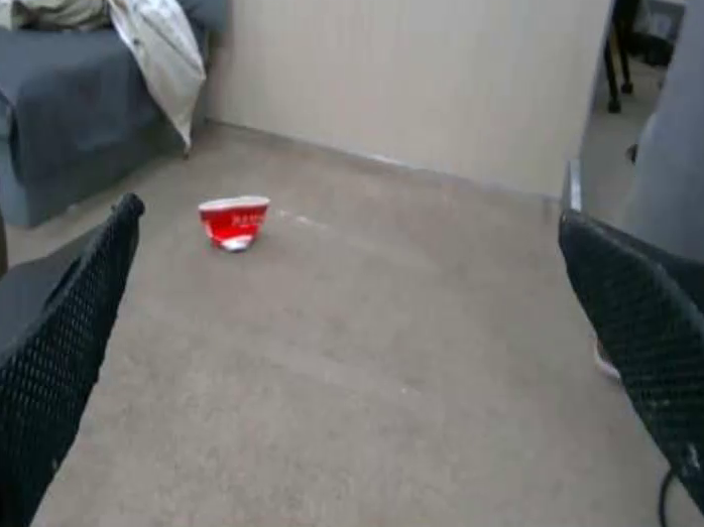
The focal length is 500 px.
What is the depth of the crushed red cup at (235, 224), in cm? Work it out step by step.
Real span: about 13.0 cm
Opposite edges: (206, 228), (263, 221)
Apparent span = sqrt((263 - 206)^2 + (228 - 221)^2) = 57 px
Distance = focal length * real span / apparent span = 500 * 13.0 / 57 = 114.0 cm
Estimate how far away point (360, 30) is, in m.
1.513
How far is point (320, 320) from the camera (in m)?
0.961
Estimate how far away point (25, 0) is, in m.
1.267
